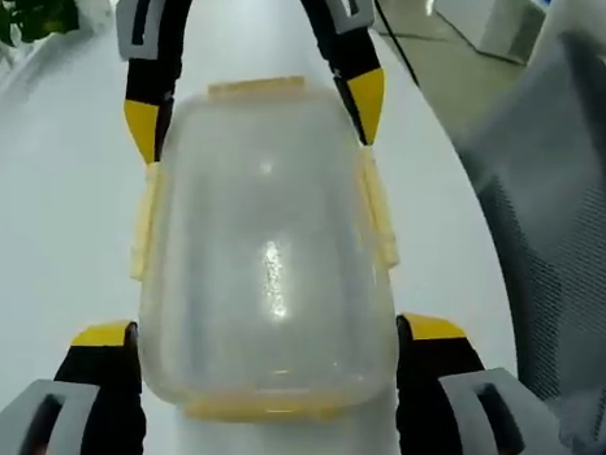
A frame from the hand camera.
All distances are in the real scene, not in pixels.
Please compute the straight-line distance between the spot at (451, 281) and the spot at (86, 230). Best guess: 298 millimetres.
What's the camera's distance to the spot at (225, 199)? Estimated at 160 millimetres.
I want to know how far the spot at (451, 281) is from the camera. The depth is 184 millimetres.
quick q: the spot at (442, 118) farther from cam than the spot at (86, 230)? Yes.
